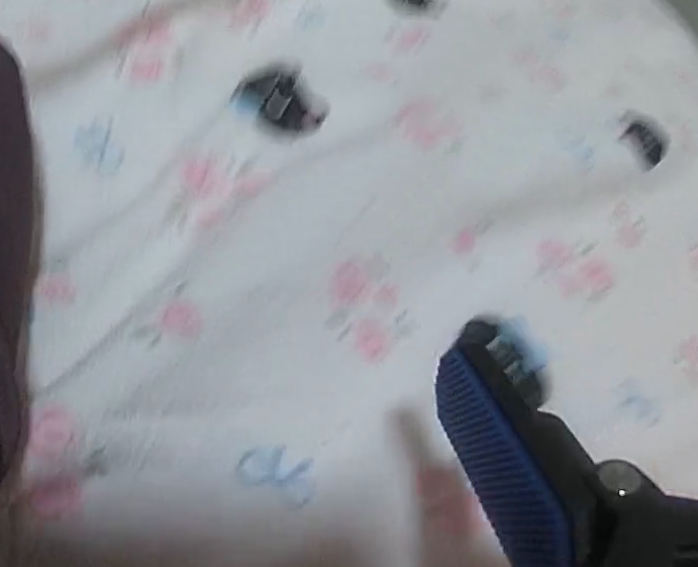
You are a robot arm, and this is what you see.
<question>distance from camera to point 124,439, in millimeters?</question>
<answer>approximately 121 millimeters</answer>
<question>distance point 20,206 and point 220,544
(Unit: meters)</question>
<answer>approximately 0.088 meters</answer>
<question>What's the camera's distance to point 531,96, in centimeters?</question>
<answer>approximately 24.4 centimeters</answer>
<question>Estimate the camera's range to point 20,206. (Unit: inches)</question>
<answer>approximately 5.0 inches</answer>
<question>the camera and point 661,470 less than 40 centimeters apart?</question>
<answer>yes</answer>
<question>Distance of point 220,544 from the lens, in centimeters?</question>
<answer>approximately 11.8 centimeters</answer>
